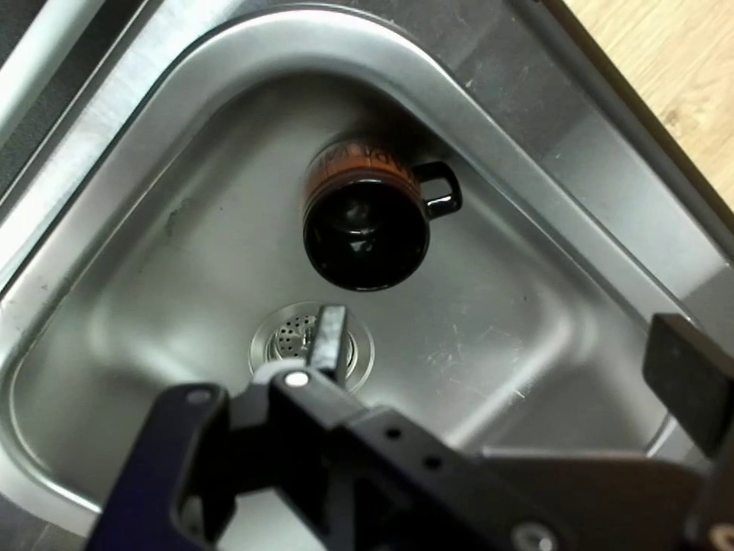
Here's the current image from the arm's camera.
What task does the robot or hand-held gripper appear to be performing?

The gripper appears to be reaching into the basin, possibly to pick up the mug.

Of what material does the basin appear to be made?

The basin appears to be made of stainless steel.

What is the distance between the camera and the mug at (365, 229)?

About 444 millimetres.

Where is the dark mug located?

The dark mug is in the sink, next to the drain.

